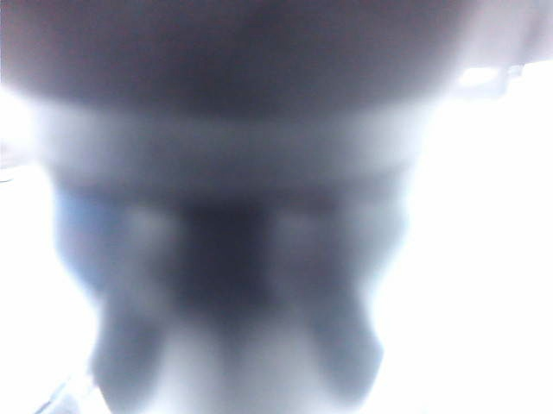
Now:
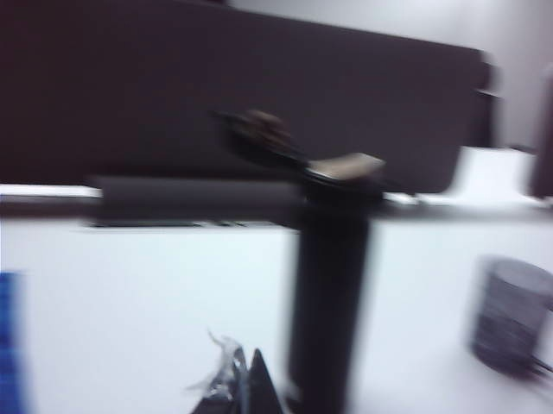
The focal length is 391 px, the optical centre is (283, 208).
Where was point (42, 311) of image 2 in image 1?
out of view
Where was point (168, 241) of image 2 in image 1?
out of view
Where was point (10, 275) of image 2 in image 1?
out of view
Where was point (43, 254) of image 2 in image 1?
out of view
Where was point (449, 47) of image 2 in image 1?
out of view
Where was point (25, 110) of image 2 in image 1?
out of view
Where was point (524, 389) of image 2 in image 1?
out of view
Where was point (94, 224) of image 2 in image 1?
out of view
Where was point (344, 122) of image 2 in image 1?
out of view
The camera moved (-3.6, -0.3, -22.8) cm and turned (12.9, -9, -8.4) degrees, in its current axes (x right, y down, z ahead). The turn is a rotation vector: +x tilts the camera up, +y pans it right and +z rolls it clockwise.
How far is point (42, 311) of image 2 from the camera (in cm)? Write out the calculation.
Same point in image 1: out of view, so can't triangulate
Depth by eye ≈ 41.1 cm
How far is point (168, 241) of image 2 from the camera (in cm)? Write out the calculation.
Same point in image 1: out of view, so can't triangulate
Depth by eye ≈ 59.3 cm
